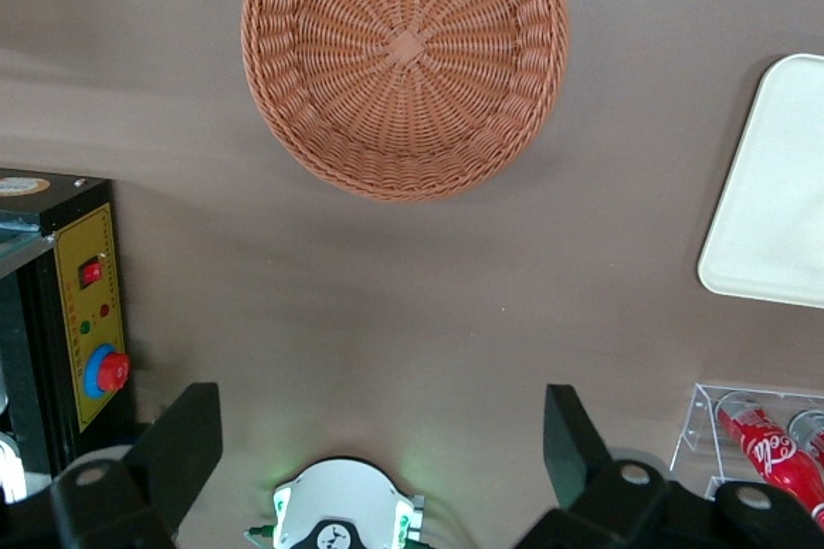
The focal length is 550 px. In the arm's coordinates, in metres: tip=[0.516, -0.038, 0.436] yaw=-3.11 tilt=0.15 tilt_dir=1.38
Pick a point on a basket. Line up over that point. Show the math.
Basket: at (403, 30)
Where the gripper would land: (426, 140)
Error right in the picture ~ -0.020 m
Error up in the picture ~ 0.108 m
Picture right, in the arm's axes = (cos(yaw), sin(yaw)) = (cos(-3.11), sin(-3.11)) = (-1.000, -0.032)
Picture up, in the arm's axes = (-sin(yaw), cos(yaw)) = (0.032, -1.000)
Move = error right * picture right + error up * picture up = -0.020 * (-1.000, -0.032) + 0.108 * (0.032, -1.000) = (0.023, -0.107) m
Goal = tip + move = (0.516, -0.038) + (0.023, -0.107) = (0.539, -0.145) m
Length of the move = sqrt(0.023**2 + (-0.107)**2) = 0.109 m
Lined up before the move (within 0.02 m)? 0.109 >= 0.02, so no
